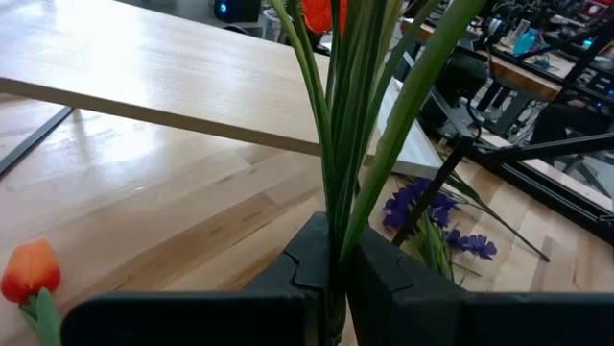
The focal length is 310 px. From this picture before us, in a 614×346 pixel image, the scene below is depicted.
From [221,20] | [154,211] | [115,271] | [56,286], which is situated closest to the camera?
[56,286]

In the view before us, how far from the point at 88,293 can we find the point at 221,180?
177 mm

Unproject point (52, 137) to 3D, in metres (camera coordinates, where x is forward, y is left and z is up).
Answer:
(0.363, 0.303, 0.044)

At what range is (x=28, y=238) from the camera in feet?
0.886

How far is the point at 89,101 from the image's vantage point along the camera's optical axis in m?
0.206

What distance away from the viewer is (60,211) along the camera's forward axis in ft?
0.973

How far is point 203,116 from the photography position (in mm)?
224

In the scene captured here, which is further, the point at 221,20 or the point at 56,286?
the point at 221,20

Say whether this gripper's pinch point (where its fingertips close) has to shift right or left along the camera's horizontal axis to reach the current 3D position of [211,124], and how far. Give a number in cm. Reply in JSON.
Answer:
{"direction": "left", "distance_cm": 8.0}

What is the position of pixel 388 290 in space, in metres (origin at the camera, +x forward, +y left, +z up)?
(0.062, -0.016, -0.023)

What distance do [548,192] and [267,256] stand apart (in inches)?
20.56

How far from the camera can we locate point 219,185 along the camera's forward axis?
377mm

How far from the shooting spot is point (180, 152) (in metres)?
0.403

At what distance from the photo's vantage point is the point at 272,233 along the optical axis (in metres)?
0.345

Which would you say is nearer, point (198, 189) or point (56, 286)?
point (56, 286)

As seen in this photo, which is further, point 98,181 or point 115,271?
point 98,181

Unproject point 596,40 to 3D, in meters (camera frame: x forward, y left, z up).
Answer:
(1.262, -1.178, 0.551)

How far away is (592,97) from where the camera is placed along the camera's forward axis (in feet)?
4.342

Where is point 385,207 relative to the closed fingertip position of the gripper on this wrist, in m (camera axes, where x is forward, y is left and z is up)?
(0.306, -0.092, -0.023)

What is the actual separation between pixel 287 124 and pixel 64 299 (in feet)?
0.733

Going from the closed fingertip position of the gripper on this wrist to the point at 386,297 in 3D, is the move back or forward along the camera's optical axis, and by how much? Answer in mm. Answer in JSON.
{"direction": "back", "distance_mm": 46}

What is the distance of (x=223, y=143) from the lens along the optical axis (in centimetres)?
44.0

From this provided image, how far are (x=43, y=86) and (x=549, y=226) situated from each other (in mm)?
650

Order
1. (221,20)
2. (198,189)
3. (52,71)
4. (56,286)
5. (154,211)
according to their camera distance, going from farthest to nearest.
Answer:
(221,20), (198,189), (154,211), (56,286), (52,71)

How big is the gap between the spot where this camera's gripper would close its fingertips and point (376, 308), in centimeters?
4.1

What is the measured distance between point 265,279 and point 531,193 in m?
0.639

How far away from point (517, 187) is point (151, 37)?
618mm
